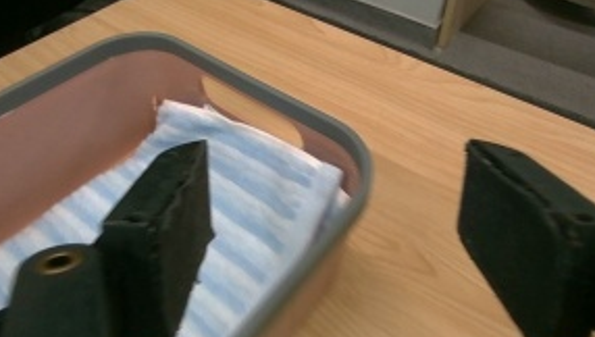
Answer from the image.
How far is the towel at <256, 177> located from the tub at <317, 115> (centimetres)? about 5.2 cm
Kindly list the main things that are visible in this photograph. A striped cloth, a pinkish container with a grey rim, a wooden surface and two dark gripper fingers are visible.
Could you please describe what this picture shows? The picture shows a blue-and-white striped cloth inside a pinkish container with a grey rim on a wooden surface, viewed between two dark gripper fingers.
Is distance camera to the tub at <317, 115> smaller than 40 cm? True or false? true
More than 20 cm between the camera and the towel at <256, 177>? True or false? true
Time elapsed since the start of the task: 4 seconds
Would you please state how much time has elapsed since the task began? The elapsed time is 4 seconds.
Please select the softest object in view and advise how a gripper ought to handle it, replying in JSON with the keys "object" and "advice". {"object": "striped cloth", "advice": "Pinch a raised fold or corner gently and lift it straight up, clear of the container's rim."}
